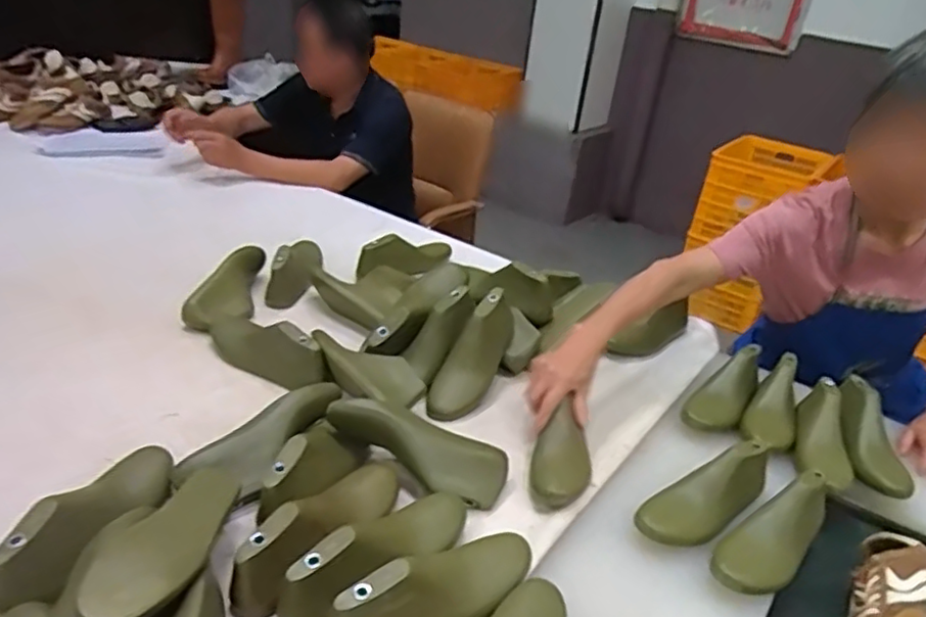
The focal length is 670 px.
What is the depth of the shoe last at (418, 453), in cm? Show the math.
Edge pixels: (327, 409), (503, 486)
Actual size ≈ 24.4 cm
Size in the image = √((503 - 327)² + (486 - 409)²) = 192 px
Distance from the camera = focal length × actual size / size in the image = 670 × 24.4 / 192 = 85.1 cm
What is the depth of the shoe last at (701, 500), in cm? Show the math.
Edge pixels: (637, 528), (767, 448)
Actual size ≈ 19.7 cm
Size in the image = √((767 - 637)² + (528 - 448)²) = 153 px
Distance from the camera = focal length × actual size / size in the image = 670 × 19.7 / 153 = 86.3 cm
